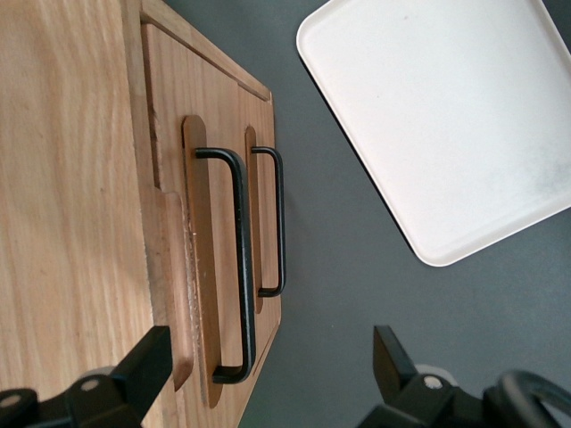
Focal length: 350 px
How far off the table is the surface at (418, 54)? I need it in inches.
Its height is 0.0 inches.
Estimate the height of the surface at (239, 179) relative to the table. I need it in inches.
Its height is 10.8 inches.
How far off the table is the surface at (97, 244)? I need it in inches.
It's 13.0 inches up.
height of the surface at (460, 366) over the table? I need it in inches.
Its height is 0.0 inches.
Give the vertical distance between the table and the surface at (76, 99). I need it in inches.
It's 13.0 inches up.
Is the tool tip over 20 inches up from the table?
No
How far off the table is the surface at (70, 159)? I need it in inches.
It's 13.0 inches up.
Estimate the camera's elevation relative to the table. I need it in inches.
The camera is at 19.2 inches.
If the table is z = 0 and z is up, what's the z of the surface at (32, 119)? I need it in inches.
Its height is 13.0 inches.
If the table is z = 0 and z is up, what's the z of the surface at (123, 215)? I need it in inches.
It's 13.1 inches up.
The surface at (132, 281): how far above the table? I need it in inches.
It's 13.1 inches up.
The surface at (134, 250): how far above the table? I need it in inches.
Its height is 13.1 inches.
